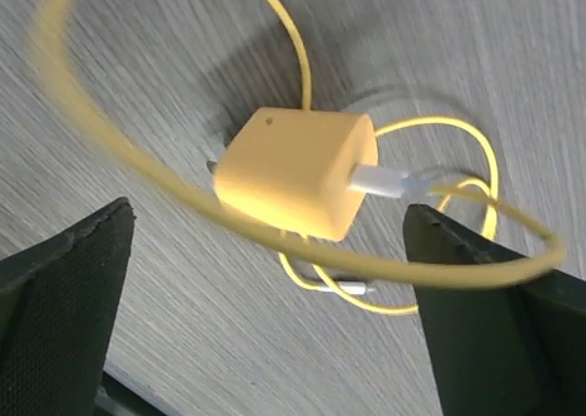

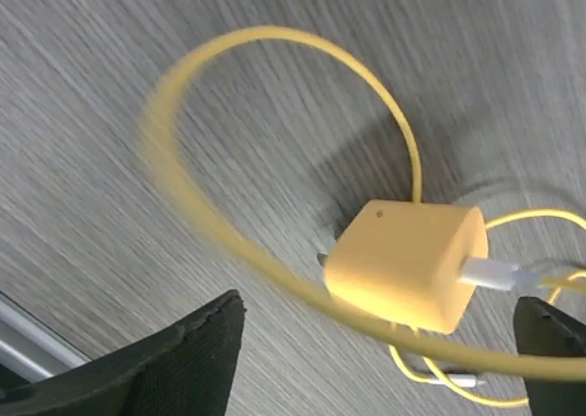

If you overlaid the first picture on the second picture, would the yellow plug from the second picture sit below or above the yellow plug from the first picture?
below
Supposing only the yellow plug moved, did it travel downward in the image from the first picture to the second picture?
yes
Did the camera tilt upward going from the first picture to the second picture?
yes
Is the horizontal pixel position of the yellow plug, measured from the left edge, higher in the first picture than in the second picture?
no
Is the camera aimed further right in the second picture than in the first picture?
no
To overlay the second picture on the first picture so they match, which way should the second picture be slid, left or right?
left
